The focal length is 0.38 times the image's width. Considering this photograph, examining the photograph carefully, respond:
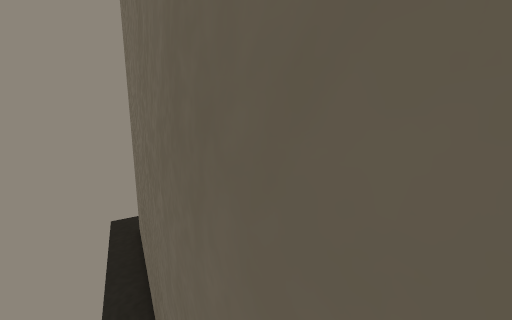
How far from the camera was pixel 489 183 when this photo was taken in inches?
1.98

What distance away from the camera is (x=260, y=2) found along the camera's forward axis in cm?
12.1

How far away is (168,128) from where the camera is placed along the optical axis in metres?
0.39

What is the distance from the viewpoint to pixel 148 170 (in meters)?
0.79

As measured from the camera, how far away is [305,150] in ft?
0.33

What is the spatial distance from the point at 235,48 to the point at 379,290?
0.16m

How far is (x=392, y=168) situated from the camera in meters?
0.07

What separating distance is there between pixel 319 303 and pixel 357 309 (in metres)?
0.02

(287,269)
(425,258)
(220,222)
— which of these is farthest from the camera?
(220,222)

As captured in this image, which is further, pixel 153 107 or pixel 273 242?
pixel 153 107

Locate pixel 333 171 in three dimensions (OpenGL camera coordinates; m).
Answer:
(0.033, -0.005, -0.088)

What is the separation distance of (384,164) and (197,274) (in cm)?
30.4

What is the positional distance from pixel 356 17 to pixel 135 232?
242.5 centimetres

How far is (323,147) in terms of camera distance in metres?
0.09

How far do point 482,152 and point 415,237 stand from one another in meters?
0.03

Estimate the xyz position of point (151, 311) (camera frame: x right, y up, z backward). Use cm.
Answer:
(-60.7, -88.0, -119.8)

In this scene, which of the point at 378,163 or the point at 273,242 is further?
the point at 273,242

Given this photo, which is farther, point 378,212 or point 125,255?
point 125,255

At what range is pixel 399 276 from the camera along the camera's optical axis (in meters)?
0.07

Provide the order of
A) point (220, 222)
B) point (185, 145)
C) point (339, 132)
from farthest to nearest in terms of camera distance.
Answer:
point (185, 145)
point (220, 222)
point (339, 132)

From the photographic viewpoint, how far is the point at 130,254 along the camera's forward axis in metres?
1.70

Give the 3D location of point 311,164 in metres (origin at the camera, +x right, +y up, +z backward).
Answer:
(0.026, -0.002, -0.098)

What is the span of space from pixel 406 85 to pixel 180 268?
17.78 inches
